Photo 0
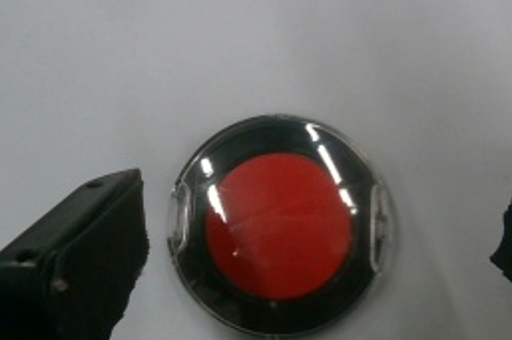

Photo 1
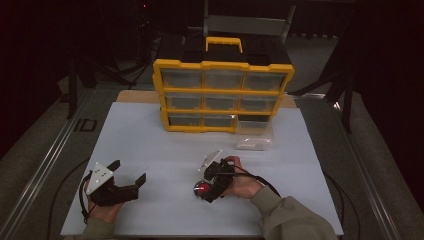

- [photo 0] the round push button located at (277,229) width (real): 5.8 centimeters
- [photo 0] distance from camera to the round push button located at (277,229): 11.9 centimeters
